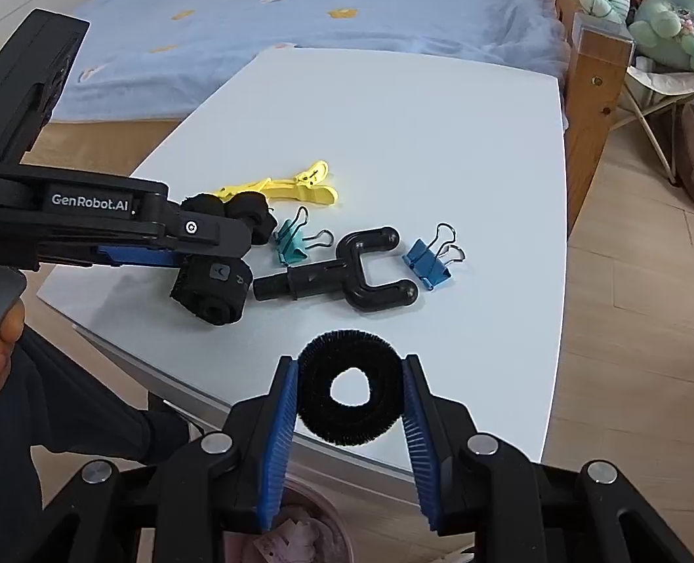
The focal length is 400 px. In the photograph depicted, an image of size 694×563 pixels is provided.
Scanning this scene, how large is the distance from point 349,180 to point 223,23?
0.773 metres

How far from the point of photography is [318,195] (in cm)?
25.2

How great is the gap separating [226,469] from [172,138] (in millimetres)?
343

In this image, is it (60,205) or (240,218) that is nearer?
(60,205)

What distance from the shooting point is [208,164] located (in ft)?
0.990

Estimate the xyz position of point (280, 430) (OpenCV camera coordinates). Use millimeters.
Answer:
(-16, 35, 89)

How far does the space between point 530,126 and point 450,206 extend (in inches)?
4.93

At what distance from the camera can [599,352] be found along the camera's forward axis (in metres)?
0.656

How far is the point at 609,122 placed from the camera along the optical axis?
36.0cm

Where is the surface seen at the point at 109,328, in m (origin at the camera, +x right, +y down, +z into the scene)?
(-0.149, 0.031, 0.220)

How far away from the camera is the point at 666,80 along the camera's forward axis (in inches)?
27.35

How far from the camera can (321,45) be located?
53.5 cm

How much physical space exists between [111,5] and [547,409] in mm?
1797

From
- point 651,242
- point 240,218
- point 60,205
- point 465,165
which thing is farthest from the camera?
point 651,242

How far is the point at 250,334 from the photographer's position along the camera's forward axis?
0.208 m

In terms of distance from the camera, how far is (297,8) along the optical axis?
767 mm

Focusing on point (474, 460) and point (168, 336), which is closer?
point (474, 460)
